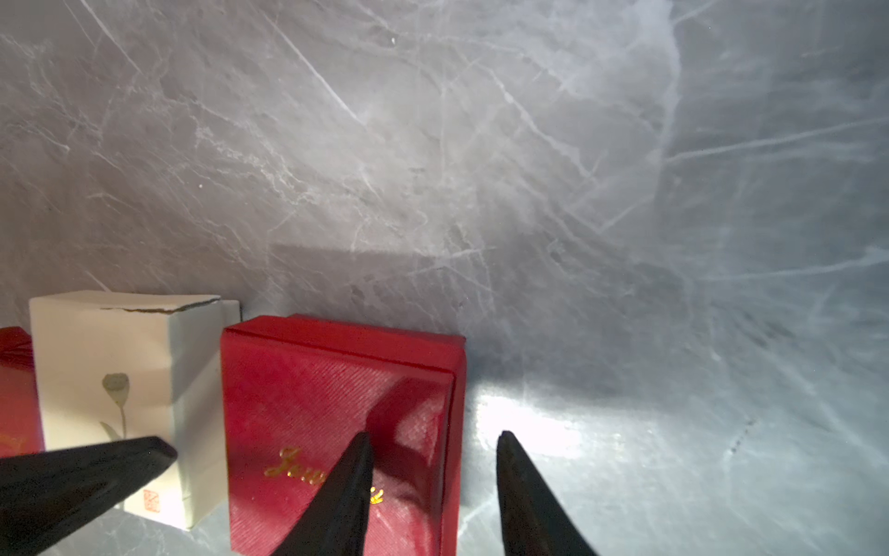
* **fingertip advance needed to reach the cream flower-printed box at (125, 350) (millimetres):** 38
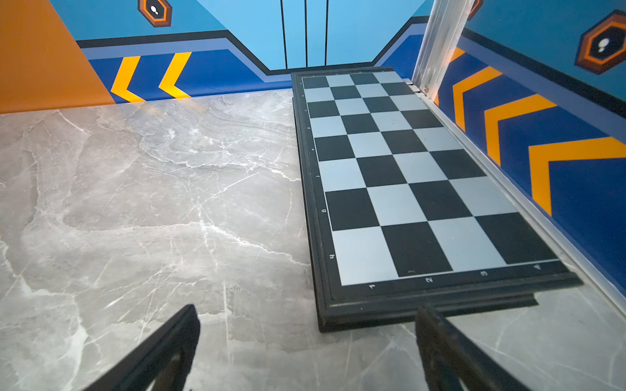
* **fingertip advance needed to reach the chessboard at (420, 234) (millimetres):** 64
